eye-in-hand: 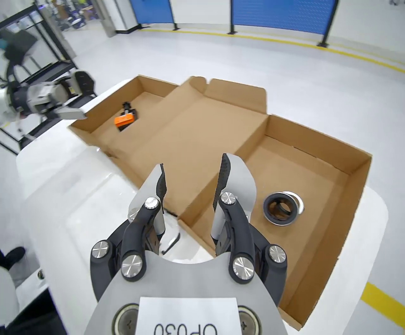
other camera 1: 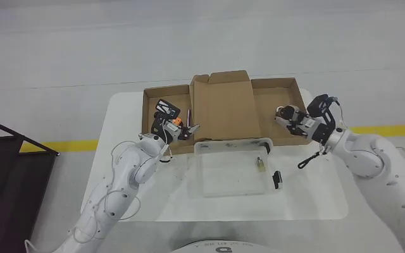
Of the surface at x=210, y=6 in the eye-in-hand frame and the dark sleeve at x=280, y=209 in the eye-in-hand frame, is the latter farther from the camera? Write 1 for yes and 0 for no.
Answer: 0
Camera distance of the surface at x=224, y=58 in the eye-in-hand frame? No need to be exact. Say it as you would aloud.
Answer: Two hundred twelve centimetres
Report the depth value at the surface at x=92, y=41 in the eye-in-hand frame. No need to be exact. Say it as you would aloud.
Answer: Three hundred ninety centimetres
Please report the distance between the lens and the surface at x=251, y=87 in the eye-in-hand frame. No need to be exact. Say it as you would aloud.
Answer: Thirty-five centimetres
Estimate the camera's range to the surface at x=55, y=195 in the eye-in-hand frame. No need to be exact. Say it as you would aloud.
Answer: Thirty-five centimetres
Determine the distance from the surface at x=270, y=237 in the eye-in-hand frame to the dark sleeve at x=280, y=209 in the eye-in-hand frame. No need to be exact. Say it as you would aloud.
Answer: Six centimetres
